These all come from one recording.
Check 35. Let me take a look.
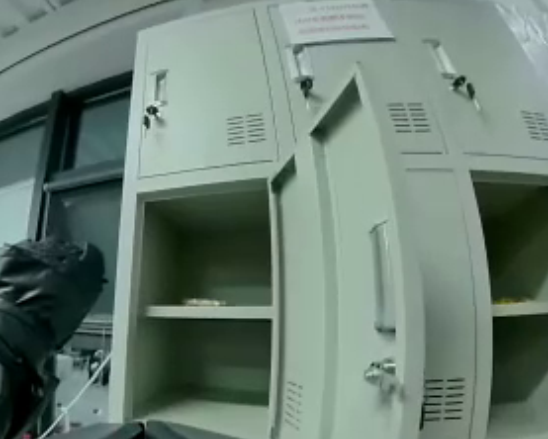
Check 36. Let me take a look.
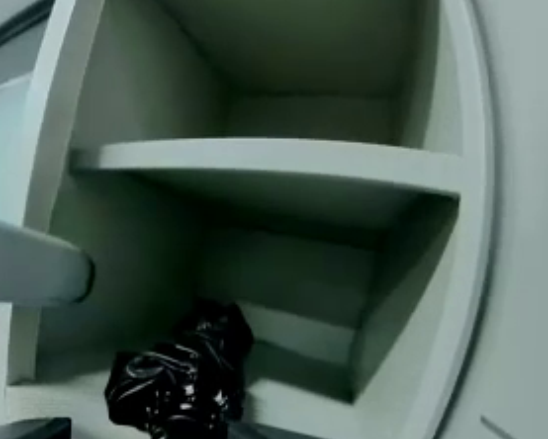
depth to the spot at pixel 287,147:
0.190 m
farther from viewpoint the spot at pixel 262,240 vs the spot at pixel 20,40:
the spot at pixel 20,40
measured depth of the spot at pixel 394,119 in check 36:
0.475 m
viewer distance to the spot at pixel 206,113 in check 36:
0.478 m
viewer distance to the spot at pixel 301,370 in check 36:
0.406 m
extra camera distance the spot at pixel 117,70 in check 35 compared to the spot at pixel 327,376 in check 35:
1.223 m
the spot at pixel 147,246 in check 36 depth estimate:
0.353 m
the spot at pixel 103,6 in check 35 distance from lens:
1.268 m
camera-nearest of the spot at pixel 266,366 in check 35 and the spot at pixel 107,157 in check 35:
the spot at pixel 266,366 in check 35
